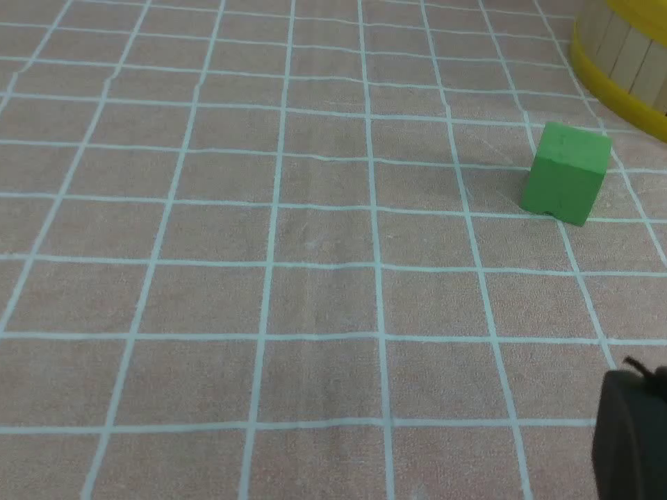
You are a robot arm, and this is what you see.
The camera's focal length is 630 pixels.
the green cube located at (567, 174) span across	3 centimeters
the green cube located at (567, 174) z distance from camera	31 centimeters
